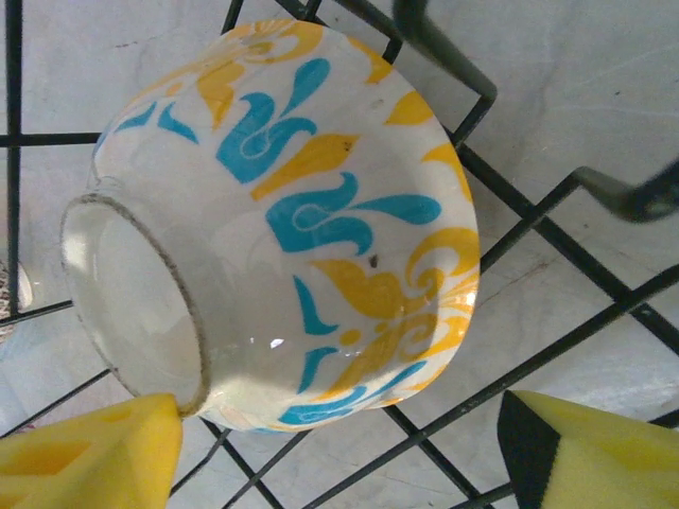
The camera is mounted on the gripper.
the patterned bowl @ (270,241) left/right of gripper: Left.
gripper-frame up/down to the patterned bowl @ (270,241): Up: 1.7 in.
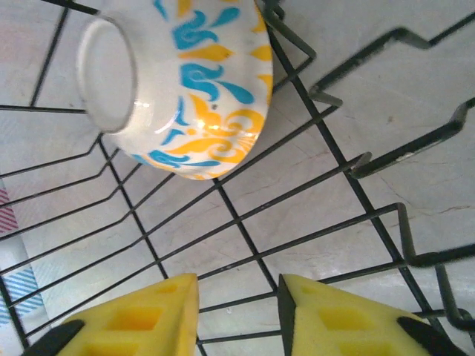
the patterned bowl @ (175,72) left/right of gripper: Left.
gripper-frame up/down to the patterned bowl @ (175,72): Up: 2.3 in.
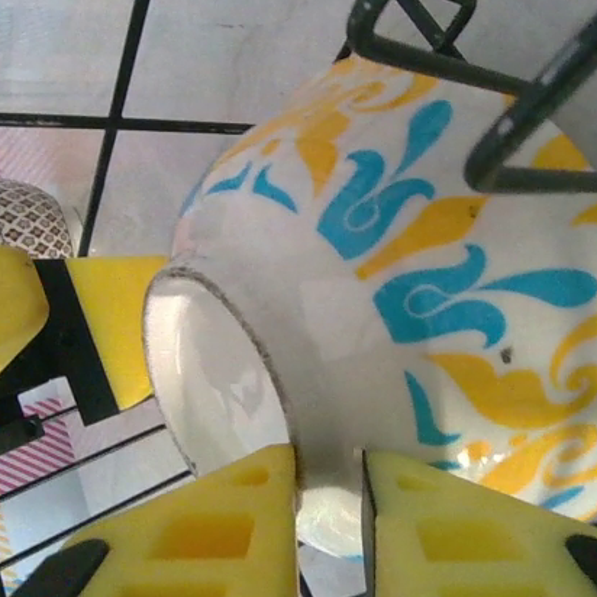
gripper-frame up/down to the patterned bowl @ (349,302): Up: 1.1 in.
